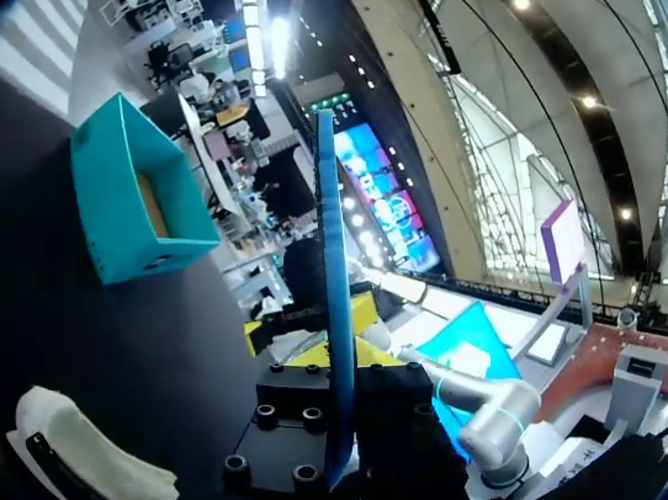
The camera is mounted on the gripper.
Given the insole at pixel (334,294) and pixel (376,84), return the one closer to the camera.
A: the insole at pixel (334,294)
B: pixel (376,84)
A: the insole at pixel (334,294)
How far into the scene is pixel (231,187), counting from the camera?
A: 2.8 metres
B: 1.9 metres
A: 2.8 metres
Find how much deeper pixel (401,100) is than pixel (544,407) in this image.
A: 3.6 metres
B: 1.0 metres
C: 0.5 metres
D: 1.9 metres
A: 3.6 metres
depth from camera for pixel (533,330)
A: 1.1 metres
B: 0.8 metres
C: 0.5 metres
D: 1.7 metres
D: 1.7 metres
